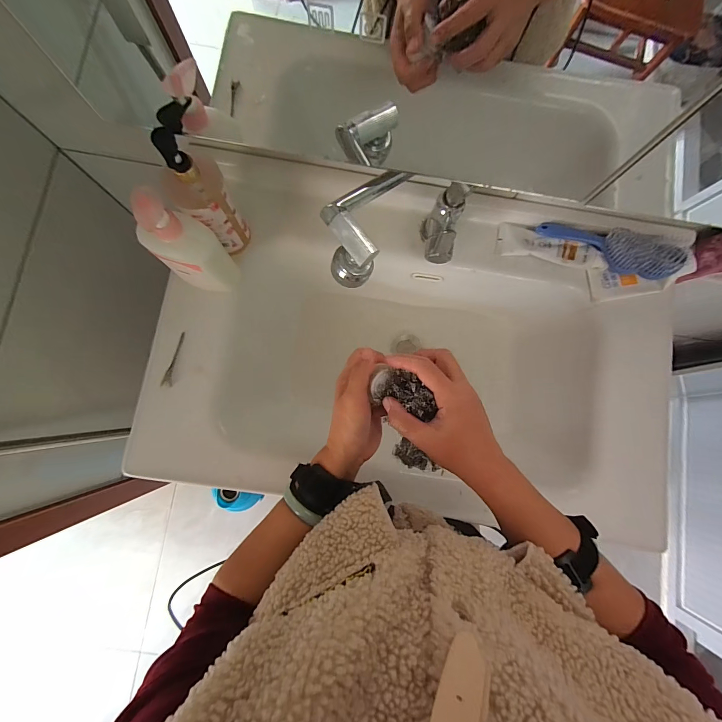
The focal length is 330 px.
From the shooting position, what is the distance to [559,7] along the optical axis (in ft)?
1.869

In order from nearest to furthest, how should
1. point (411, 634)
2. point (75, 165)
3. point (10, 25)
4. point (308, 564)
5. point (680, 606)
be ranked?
1. point (411, 634)
2. point (308, 564)
3. point (10, 25)
4. point (75, 165)
5. point (680, 606)

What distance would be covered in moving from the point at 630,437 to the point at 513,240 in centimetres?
37.6

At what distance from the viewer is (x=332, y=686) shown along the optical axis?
0.173 metres

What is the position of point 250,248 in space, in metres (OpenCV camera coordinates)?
(-0.174, -0.177, 0.529)

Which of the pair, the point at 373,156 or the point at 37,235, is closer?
the point at 373,156

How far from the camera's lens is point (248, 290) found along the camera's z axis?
0.541 meters

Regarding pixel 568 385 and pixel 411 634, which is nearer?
pixel 411 634

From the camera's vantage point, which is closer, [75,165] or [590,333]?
[590,333]

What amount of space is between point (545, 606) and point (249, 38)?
868 mm

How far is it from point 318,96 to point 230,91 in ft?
0.477

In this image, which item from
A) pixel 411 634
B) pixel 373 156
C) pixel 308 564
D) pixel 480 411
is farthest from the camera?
pixel 373 156

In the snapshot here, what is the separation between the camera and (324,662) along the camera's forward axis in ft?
0.584

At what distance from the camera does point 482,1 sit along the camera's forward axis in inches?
14.66

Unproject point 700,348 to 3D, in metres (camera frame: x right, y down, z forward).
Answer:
(0.993, -0.035, 0.977)

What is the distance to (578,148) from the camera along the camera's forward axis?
649 millimetres

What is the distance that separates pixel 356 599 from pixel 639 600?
0.855 ft

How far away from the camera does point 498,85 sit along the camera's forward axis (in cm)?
61.1

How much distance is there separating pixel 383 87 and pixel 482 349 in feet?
1.662

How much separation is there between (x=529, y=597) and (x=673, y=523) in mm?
1674

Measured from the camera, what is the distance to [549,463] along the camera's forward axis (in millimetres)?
588

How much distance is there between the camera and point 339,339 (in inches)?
26.10

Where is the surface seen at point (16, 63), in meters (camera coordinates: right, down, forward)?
(-0.521, -0.449, 0.511)
